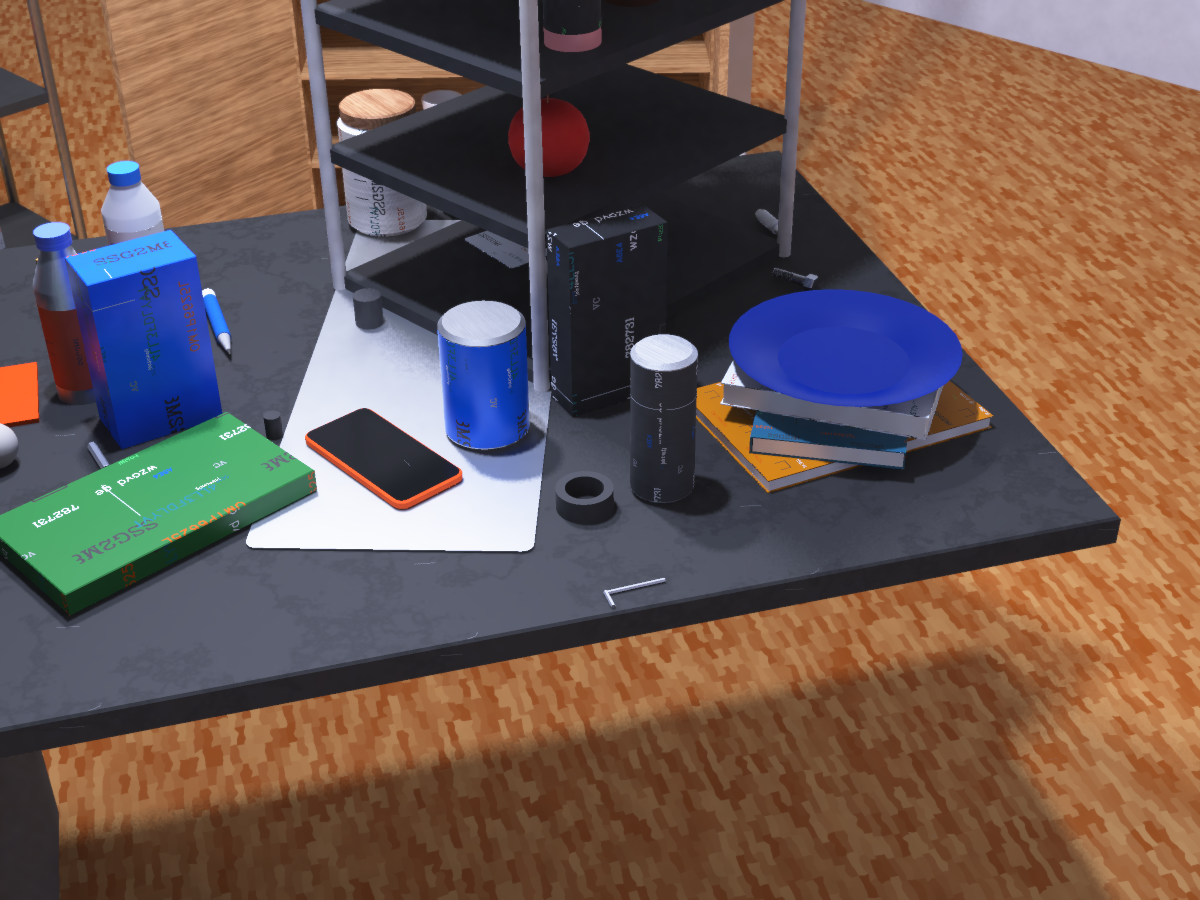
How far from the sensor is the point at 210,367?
1406 mm

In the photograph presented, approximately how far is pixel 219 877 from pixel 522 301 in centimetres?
94.9

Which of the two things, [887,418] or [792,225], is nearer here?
[887,418]

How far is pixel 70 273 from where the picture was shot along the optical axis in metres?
1.349

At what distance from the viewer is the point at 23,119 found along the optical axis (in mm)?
4168

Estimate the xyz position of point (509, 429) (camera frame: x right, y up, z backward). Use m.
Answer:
(-0.077, 0.017, -1.378)

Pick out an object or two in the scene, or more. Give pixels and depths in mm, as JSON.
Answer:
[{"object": "plug", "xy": [767, 220], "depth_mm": 1730}, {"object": "box", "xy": [603, 303], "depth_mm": 1386}]

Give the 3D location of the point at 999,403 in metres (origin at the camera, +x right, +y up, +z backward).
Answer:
(0.357, 0.042, -1.446)

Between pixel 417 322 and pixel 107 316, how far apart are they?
32.9cm

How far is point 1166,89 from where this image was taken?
426.2cm

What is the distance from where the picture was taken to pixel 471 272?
5.344 ft

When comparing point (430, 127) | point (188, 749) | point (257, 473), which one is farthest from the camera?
point (188, 749)

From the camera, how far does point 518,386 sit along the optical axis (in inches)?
53.71

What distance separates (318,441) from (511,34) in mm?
392

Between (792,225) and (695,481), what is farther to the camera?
(792,225)

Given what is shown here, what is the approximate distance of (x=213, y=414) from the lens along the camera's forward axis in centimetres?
143.1

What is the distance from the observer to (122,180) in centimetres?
154.6

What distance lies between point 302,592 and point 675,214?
2.266 ft
